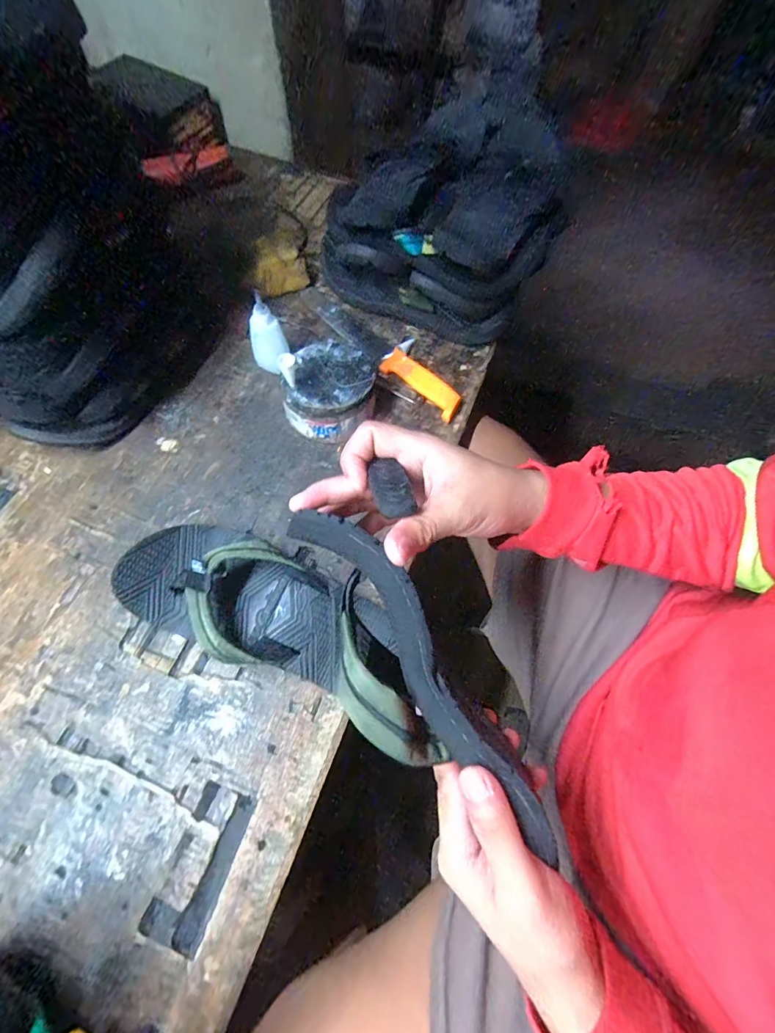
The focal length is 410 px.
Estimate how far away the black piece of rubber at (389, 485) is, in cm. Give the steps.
Edges: (382, 458), (398, 519)
Actual size ≈ 3.8 cm
Size in pixels = √((398 - 382)² + (519 - 458)²) = 63 px
Distance from the camera = focal length × actual size / size in pixels = 410 × 3.8 / 63 = 24.7 cm
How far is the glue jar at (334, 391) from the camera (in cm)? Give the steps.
Edges: (329, 340), (329, 443)
Actual size ≈ 11.5 cm
Size in pixels = 443 - 340 = 103 px
Distance from the camera = focal length × actual size / size in pixels = 410 × 11.5 / 103 = 45.8 cm
